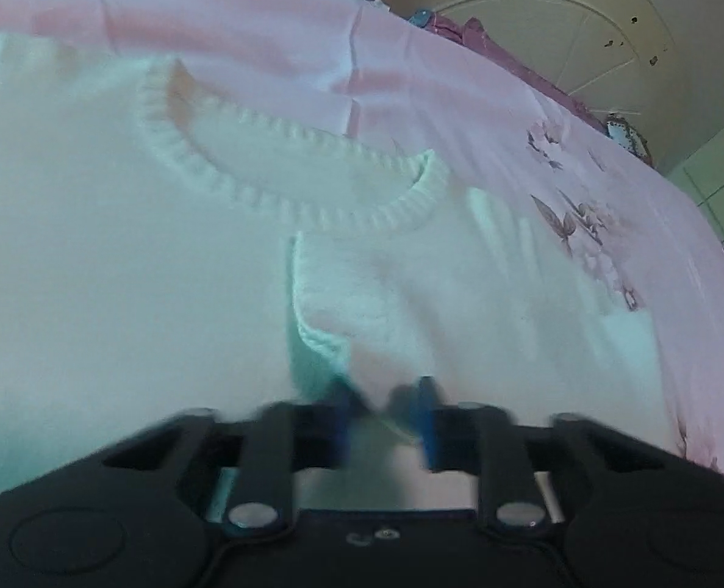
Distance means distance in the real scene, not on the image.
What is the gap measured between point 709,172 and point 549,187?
8.607 ft

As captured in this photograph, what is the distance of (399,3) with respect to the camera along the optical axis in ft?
4.28

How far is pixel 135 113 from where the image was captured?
0.17m

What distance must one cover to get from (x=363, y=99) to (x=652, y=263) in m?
0.38

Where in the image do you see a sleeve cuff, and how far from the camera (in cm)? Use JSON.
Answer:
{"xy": [327, 334], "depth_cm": 16.3}

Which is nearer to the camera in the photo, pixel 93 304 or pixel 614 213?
pixel 93 304

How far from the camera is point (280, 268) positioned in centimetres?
17.1

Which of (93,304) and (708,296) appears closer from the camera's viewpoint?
(93,304)

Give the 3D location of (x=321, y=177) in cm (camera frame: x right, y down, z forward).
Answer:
(-2.0, -5.6, 21.3)

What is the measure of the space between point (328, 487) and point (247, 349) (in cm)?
5.2

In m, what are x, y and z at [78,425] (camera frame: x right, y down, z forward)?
(-0.080, 0.037, 0.105)

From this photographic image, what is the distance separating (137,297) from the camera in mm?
134

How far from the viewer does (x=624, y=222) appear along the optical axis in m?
0.45

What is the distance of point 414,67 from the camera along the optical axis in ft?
1.11

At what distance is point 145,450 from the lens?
0.08 meters

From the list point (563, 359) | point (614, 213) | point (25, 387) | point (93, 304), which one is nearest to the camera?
point (25, 387)

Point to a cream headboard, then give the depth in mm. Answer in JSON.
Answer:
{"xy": [552, 23], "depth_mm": 1400}

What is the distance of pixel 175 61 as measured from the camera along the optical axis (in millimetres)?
195

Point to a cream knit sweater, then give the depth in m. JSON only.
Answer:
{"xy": [95, 255], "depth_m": 0.133}

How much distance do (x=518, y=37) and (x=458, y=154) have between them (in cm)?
153.3
